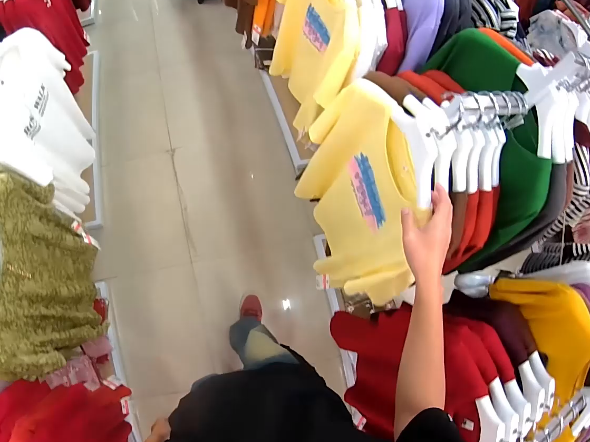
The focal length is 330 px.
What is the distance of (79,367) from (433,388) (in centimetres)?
138.8

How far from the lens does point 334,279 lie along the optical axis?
38.74 inches

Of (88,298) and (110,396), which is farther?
(88,298)

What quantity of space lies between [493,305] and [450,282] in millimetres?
188

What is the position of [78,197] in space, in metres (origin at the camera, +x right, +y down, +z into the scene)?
(-0.698, -0.078, 0.893)

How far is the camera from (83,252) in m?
0.866

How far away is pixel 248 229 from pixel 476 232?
115.3 centimetres

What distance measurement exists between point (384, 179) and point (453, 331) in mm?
325

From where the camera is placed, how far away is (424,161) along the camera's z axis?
502 millimetres

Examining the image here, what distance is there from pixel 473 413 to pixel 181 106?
6.202ft

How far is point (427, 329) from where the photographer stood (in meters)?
0.438

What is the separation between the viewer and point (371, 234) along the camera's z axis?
754mm

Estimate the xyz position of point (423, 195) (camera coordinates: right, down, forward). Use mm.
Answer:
(221, -42, 526)

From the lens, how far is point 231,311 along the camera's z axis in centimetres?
144.7

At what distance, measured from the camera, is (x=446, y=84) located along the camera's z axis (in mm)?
642

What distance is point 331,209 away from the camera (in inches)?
38.25

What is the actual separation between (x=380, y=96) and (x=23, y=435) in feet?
3.058

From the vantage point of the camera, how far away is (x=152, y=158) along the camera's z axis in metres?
1.595

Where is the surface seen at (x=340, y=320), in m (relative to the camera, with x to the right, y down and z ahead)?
(0.153, 0.312, 0.997)
